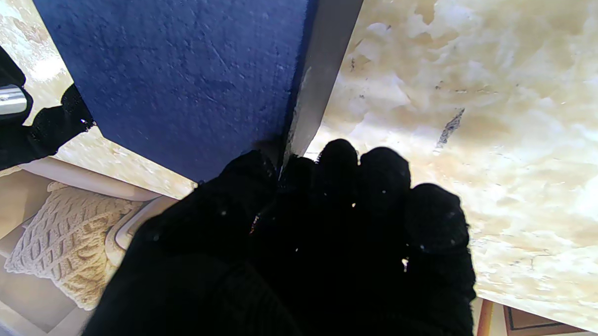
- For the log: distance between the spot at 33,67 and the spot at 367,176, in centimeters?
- ~48.5 centimeters.
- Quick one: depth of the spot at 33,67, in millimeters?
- ~353 millimeters.
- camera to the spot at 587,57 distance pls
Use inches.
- ~5.4 inches.
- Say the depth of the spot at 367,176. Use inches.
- ~3.8 inches.
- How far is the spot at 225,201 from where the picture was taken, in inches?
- ~3.0 inches.
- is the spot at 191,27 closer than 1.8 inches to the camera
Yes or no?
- No.
